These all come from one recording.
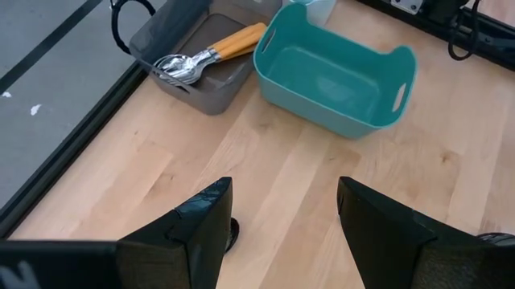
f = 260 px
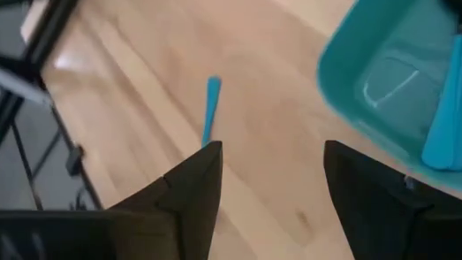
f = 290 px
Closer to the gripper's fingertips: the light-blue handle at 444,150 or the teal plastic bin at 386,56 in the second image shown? the light-blue handle
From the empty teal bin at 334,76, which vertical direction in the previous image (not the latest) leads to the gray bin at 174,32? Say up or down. up
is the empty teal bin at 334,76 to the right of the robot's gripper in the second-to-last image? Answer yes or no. yes
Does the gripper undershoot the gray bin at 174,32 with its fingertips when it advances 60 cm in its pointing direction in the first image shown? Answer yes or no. no
